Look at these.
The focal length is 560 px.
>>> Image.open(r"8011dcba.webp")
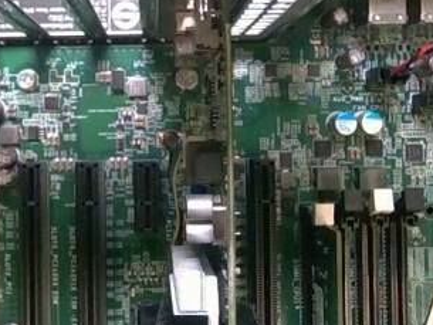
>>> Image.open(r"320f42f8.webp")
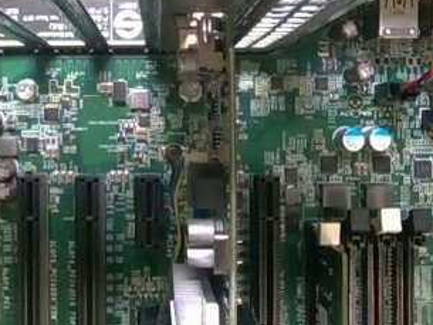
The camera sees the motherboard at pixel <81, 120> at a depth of 197 mm.
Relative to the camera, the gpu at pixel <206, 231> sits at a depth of 143 mm.
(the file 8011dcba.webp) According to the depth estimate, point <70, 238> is 203 mm from the camera.
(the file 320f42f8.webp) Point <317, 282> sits 200 mm from the camera.
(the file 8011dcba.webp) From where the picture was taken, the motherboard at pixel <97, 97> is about 202 mm away.
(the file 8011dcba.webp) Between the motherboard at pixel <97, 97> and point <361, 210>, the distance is 101 mm.
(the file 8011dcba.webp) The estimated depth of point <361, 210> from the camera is 197 mm.
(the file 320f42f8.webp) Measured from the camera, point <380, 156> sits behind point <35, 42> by 33 mm.
